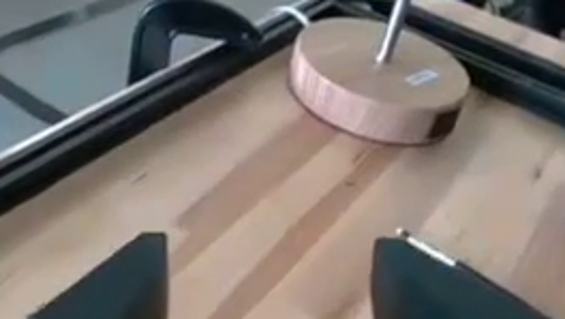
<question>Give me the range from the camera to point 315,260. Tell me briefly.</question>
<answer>The depth of point 315,260 is 406 mm.</answer>
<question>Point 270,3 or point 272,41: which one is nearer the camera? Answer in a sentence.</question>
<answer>Comparing point 270,3 and point 272,41, the smaller distance from the camera belongs to point 272,41.</answer>
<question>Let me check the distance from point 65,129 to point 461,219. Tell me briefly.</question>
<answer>The straight-line distance between point 65,129 and point 461,219 is 265 mm.</answer>
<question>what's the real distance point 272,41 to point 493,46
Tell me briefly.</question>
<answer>distance from point 272,41 to point 493,46 is roughly 222 mm</answer>
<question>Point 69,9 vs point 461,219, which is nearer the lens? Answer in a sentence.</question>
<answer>When point 69,9 and point 461,219 are compared by distance to the camera, the closer is point 461,219.</answer>
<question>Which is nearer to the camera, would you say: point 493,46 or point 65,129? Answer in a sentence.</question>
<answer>Of point 493,46 and point 65,129, the lower depth value goes to point 65,129.</answer>
